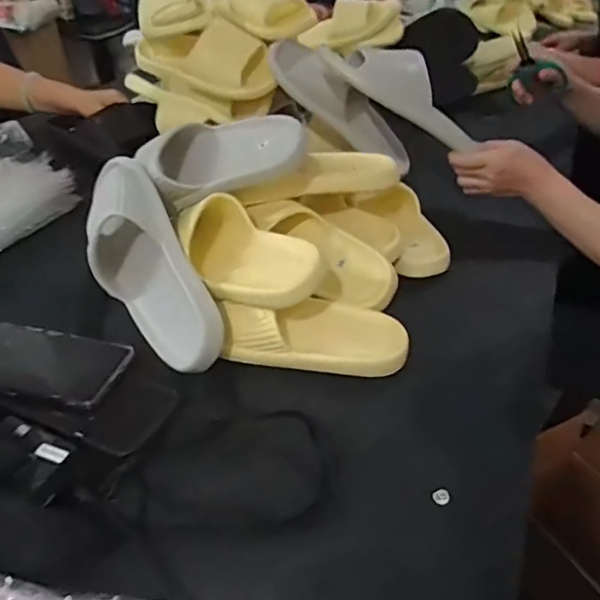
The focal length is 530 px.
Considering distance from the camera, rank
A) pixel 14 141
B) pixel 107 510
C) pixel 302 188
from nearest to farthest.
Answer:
pixel 107 510 → pixel 302 188 → pixel 14 141

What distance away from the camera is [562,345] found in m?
1.04

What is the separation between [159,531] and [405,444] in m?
0.21

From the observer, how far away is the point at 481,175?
74.7 cm

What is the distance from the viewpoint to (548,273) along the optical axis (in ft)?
2.27

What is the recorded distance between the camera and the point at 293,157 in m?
0.59

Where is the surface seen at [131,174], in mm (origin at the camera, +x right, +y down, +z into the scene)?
(-180, -135, 567)

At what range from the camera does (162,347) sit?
0.53 meters

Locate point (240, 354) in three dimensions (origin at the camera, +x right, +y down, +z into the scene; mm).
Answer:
(-59, 54, 531)

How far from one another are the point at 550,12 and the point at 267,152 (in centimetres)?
245.6

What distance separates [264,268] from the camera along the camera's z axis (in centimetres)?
51.2

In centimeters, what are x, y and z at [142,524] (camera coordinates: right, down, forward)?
(-11.9, 16.9, 39.9)

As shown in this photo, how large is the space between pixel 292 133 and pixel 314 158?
0.11 m

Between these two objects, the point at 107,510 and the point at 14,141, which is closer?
the point at 107,510

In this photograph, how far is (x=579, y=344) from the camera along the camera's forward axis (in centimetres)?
101.8

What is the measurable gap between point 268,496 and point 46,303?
0.35 meters

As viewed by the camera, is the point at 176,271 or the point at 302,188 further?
the point at 302,188

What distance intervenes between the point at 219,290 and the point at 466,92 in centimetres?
85.1

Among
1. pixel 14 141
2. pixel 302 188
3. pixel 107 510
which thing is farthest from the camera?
pixel 14 141

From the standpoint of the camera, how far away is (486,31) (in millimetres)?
2061

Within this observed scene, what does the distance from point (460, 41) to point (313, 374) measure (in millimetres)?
908

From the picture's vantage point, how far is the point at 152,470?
43.0 centimetres

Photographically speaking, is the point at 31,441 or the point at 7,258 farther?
the point at 7,258
